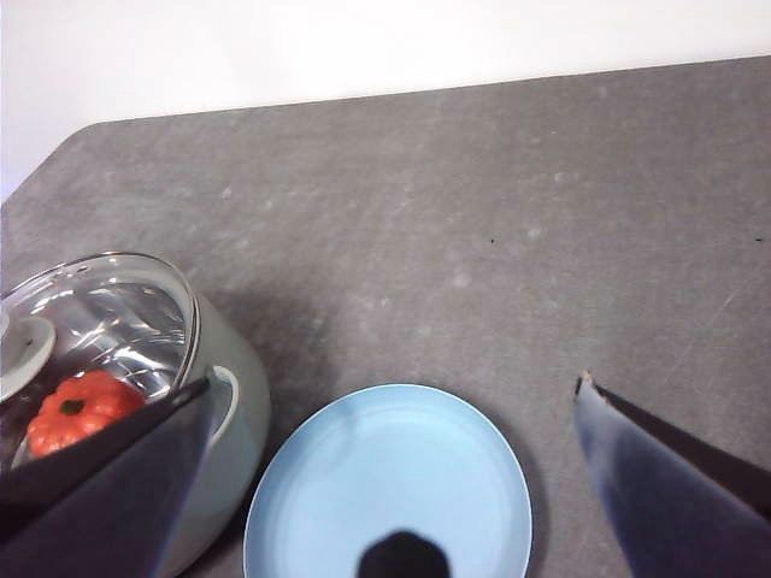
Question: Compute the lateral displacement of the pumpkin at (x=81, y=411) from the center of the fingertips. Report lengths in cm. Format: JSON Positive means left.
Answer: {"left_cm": 22.2}

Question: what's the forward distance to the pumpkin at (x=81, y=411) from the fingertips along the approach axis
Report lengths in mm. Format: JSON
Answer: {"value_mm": 214}

